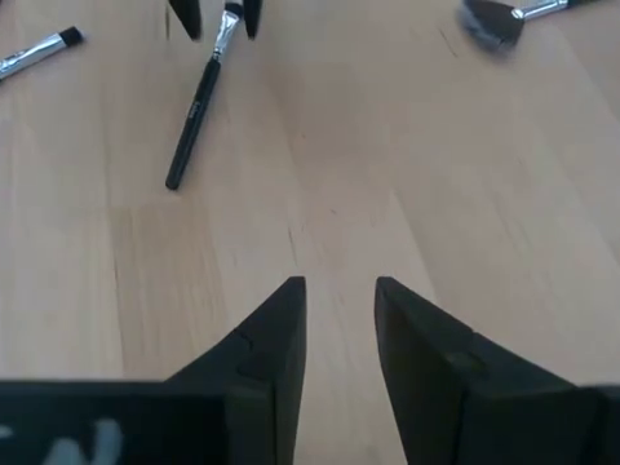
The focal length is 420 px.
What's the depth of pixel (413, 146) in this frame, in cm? 22.8
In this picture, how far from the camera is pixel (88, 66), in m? 0.240
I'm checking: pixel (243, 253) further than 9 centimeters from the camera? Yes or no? Yes
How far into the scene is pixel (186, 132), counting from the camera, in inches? 8.6
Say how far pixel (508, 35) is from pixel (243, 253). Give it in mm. 207
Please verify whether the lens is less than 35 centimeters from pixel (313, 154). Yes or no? Yes
